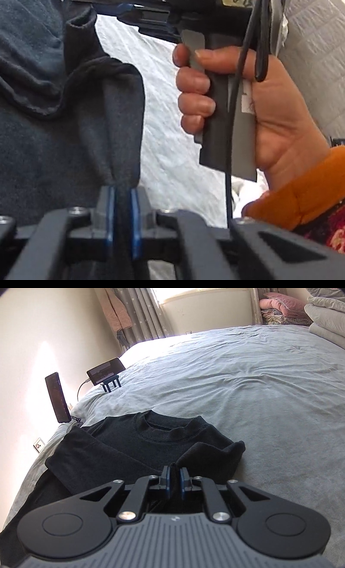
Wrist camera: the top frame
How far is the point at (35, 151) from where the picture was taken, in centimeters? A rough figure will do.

approx. 22 cm

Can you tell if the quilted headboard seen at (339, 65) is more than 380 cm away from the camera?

no

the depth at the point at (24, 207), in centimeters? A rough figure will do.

approx. 19 cm

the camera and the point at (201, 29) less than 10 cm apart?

no

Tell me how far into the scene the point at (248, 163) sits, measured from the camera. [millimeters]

approx. 260 mm

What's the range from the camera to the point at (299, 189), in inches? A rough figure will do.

approx. 10 in

